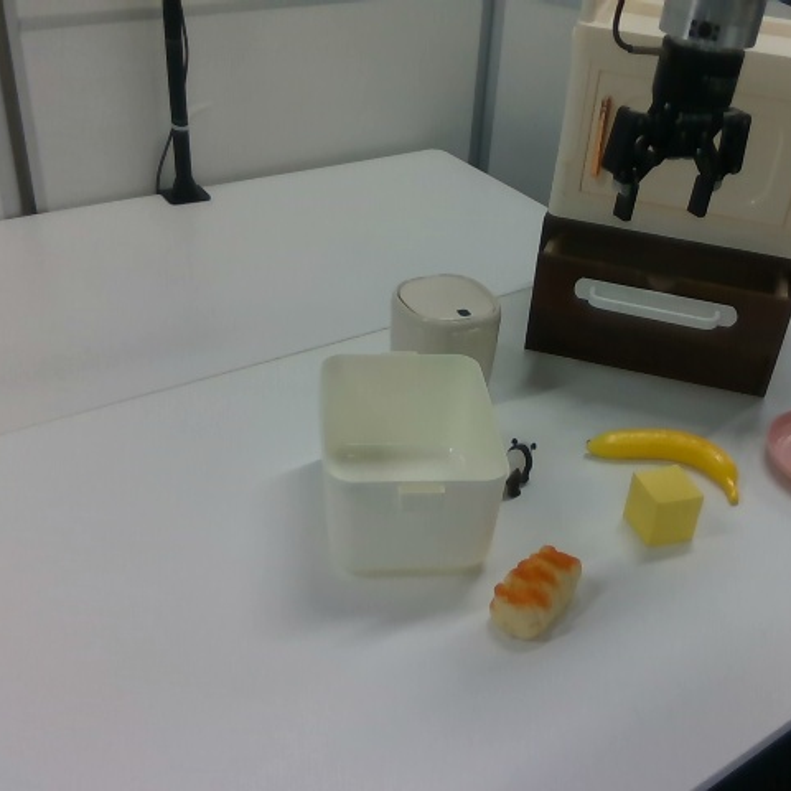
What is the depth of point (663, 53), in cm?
91.1
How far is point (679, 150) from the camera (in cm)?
95.1
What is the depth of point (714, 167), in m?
0.980
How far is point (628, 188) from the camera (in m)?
0.954
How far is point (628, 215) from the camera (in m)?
0.966
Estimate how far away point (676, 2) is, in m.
0.875
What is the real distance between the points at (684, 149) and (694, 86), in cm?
7.0
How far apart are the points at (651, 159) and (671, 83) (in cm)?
6.9
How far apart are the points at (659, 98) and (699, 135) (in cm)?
5.7
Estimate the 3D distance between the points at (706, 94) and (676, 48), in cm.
5.7
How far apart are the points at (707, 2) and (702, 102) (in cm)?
8.6
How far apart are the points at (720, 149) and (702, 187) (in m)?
0.041
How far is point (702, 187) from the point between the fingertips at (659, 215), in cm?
5.2
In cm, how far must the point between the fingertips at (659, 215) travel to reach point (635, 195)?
5.3
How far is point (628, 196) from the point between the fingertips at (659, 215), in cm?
5.5
